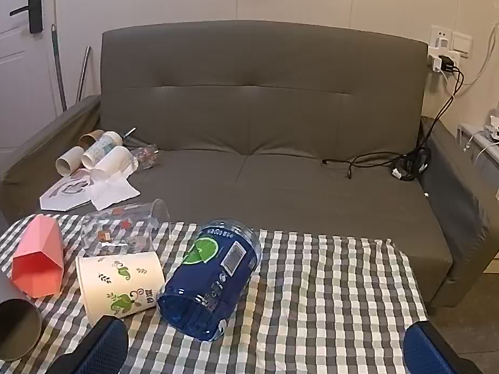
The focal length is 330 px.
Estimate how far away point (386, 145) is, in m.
1.04
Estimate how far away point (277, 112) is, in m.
1.04
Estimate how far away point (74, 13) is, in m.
0.97
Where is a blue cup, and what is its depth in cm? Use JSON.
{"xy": [212, 280], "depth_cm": 27.5}
